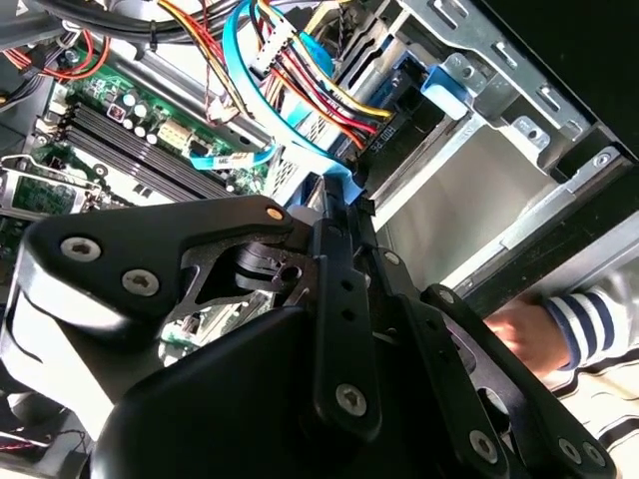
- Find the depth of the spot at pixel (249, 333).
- The camera is 7.7 centimetres from the spot at pixel (249, 333).
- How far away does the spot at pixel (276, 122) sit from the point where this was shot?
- It's 14.4 centimetres away.
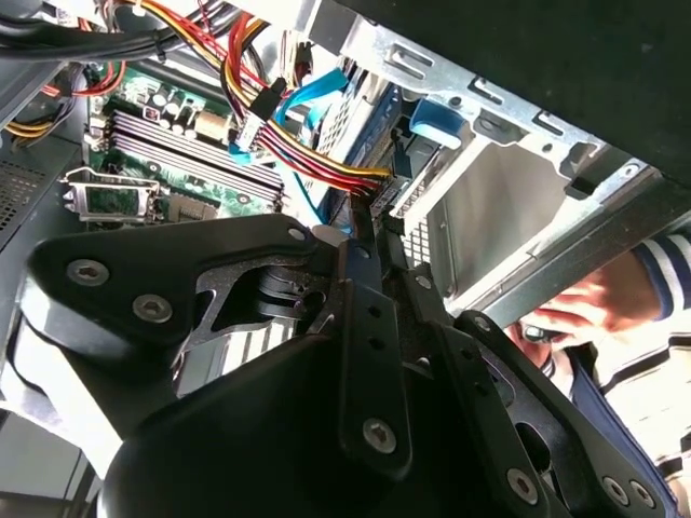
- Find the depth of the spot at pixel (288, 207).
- The camera is 35.6 centimetres from the spot at pixel (288, 207).
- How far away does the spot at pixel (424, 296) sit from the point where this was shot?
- It's 12.2 centimetres away.
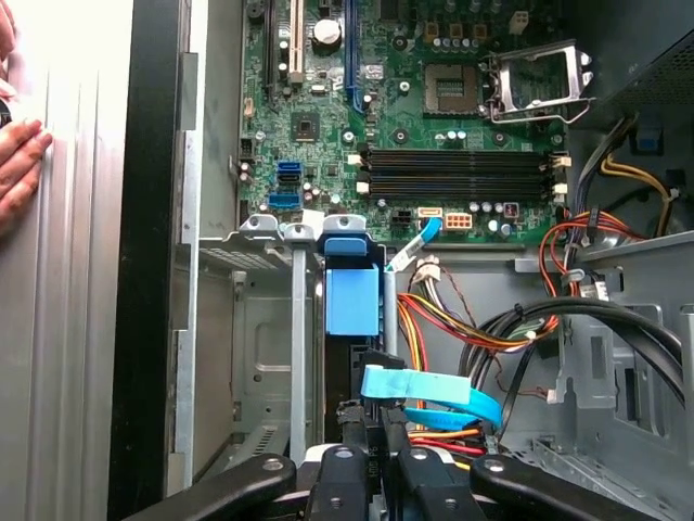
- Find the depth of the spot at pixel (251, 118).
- The camera is 32.4 centimetres from the spot at pixel (251, 118).
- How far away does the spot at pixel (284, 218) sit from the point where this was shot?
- It's 31.7 centimetres away.
